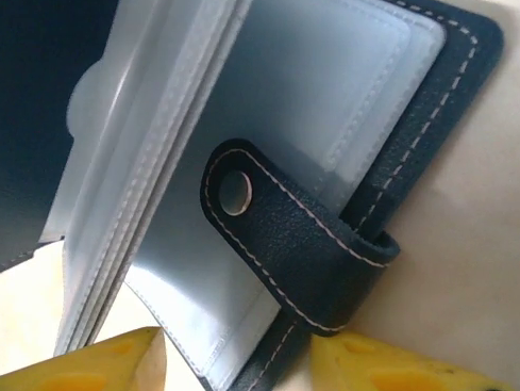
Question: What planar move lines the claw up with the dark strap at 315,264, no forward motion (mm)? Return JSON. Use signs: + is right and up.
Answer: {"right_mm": 14, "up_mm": 25}

